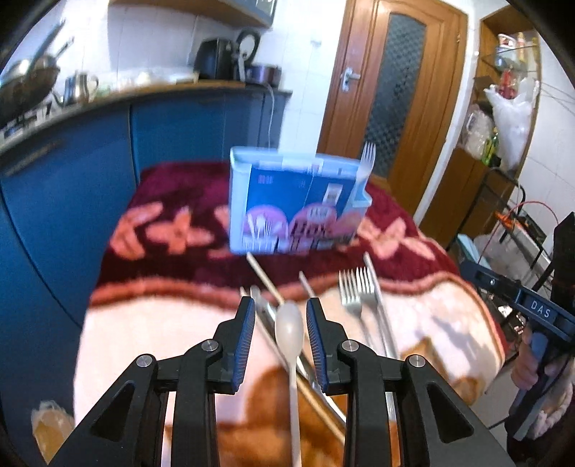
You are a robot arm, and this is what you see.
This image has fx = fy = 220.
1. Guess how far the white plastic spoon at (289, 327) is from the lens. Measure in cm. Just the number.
19.5
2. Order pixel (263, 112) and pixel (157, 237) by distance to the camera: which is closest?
pixel (157, 237)
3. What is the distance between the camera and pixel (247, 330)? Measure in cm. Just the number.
9.4
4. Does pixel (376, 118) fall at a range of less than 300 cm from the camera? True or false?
true
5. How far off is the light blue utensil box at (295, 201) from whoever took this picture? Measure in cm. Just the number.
23.9
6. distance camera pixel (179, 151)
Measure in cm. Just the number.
64.2
